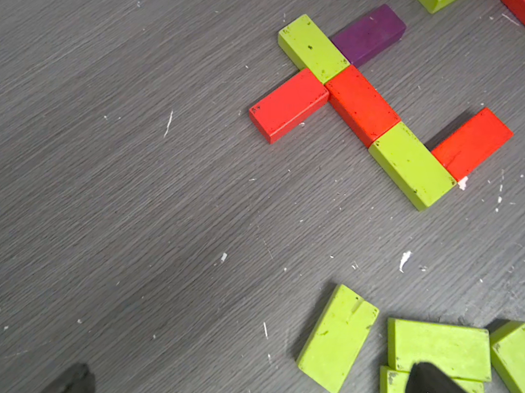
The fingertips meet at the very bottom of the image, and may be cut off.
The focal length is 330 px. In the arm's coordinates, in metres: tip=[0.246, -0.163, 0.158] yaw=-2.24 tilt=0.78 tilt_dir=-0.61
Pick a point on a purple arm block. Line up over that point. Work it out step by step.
Purple arm block: pixel (362, 40)
Where the gripper would land: (258, 341)
Error right in the image ≈ 0.090 m
Error up in the image ≈ 0.218 m
Image right, in the arm's axes = (cos(yaw), sin(yaw)) = (cos(-2.24), sin(-2.24)) = (-0.620, -0.784)
Image up, in the arm's axes = (-sin(yaw), cos(yaw)) = (0.784, -0.620)
Move = error right × image right + error up × image up = 0.090 × (-0.620, -0.784) + 0.218 × (0.784, -0.620) = (0.115, -0.206) m
Target = tip + move = (0.246, -0.163) + (0.115, -0.206) = (0.361, -0.369) m
Length of the move = √(0.115² + (-0.206)²) = 0.236 m
Lined up to begin with (within 0.02 m)? 0.236 ≥ 0.02, so no
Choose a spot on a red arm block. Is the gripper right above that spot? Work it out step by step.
Red arm block: pixel (470, 144)
Where the gripper would land: (258, 341)
Error right in the image ≈ 0.160 m
Error up in the image ≈ 0.129 m
Image right, in the arm's axes = (cos(yaw), sin(yaw)) = (cos(-2.24), sin(-2.24)) = (-0.620, -0.784)
Image up, in the arm's axes = (-sin(yaw), cos(yaw)) = (0.784, -0.620)
Move = error right × image right + error up × image up = 0.160 × (-0.620, -0.784) + 0.129 × (0.784, -0.620) = (0.002, -0.205) m
Target = tip + move = (0.246, -0.163) + (0.002, -0.205) = (0.248, -0.368) m
Length of the move = √(0.002² + (-0.205)²) = 0.205 m
Lined up (within 0.02 m)? 0.205 ≥ 0.02, so no
